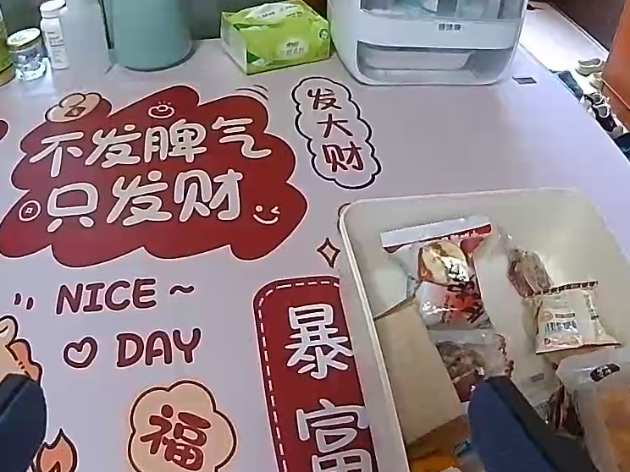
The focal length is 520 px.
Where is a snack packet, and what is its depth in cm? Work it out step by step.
Position in the image: (434, 251)
Edges: (436, 222), (436, 326)
Size in pixels = 326 − 222 = 104 px
Actual size ≈ 7.9 cm
Distance = focal length × actual size / size in pixels = 520 × 7.9 / 104 = 39.5 cm
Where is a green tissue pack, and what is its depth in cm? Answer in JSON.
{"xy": [275, 34], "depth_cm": 62.7}
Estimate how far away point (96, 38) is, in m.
0.649
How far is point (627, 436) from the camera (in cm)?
24.2
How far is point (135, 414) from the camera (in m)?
0.357
